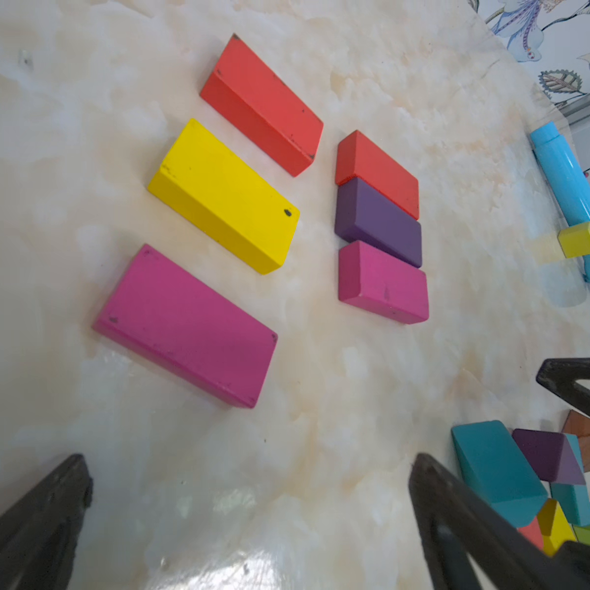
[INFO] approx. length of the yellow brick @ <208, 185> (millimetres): 59
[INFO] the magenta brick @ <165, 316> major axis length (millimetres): 59
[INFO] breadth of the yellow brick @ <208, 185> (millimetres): 32
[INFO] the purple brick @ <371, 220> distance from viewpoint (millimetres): 179
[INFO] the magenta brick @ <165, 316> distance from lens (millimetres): 106
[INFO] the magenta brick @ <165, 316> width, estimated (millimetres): 30
